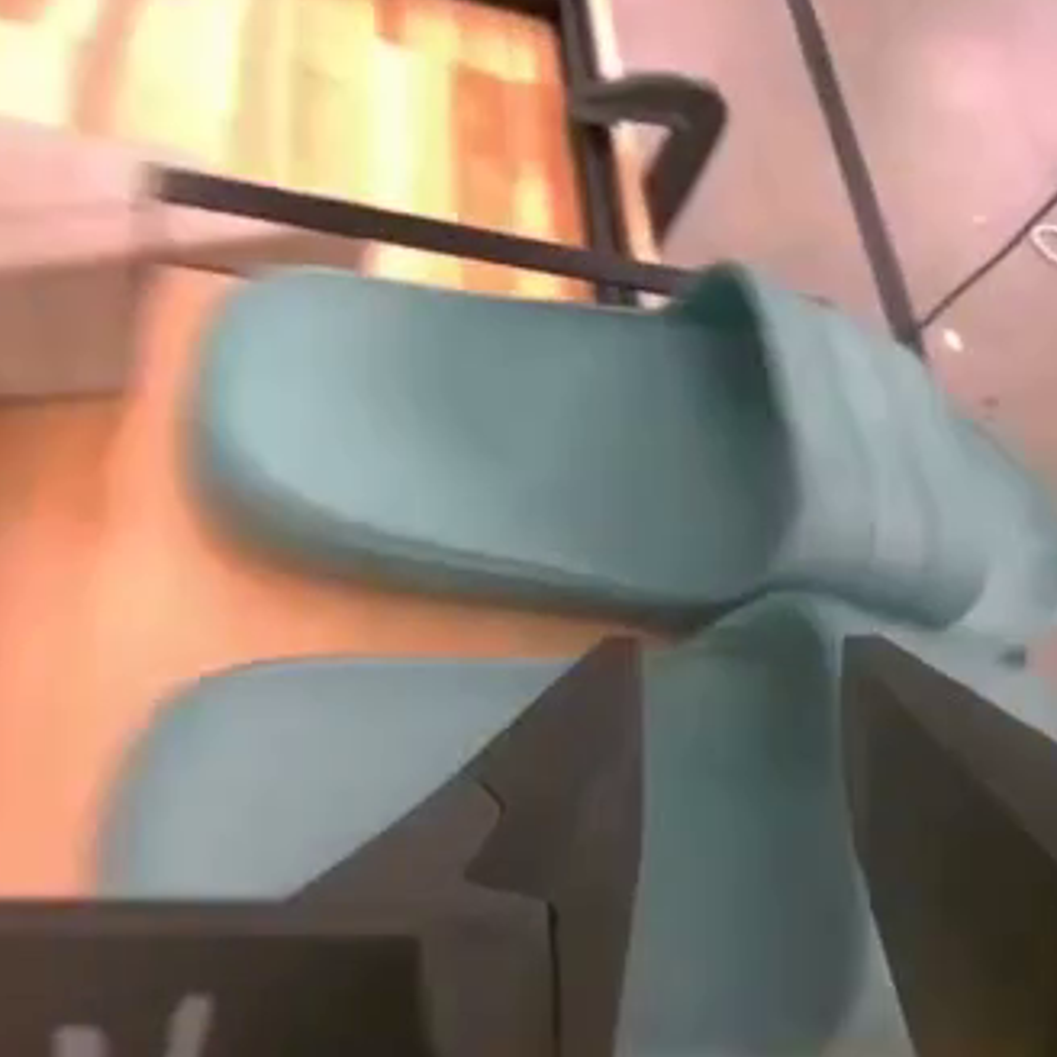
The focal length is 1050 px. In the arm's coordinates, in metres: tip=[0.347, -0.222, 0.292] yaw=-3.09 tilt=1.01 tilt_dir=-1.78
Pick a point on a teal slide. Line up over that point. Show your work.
Teal slide: at (675, 462)
Going straight down, the gripper lands at: (337, 1032)
Offset right in the picture ≈ 0.045 m
Offset up in the picture ≈ 0.124 m
Picture right, in the arm's axes = (cos(yaw), sin(yaw)) = (cos(-3.09), sin(-3.09)) = (-0.999, -0.052)
Picture up, in the arm's axes = (-sin(yaw), cos(yaw)) = (0.052, -0.999)
Move = offset right × picture right + offset up × picture up = 0.045 × (-0.999, -0.052) + 0.124 × (0.052, -0.999) = (-0.039, -0.126) m
Target = tip + move = (0.347, -0.222) + (-0.039, -0.126) = (0.308, -0.348) m
Distance to move = √((-0.039)² + (-0.126)²) = 0.132 m
Lined up before the move (within 0.02 m)? 0.132 ≥ 0.02, so no
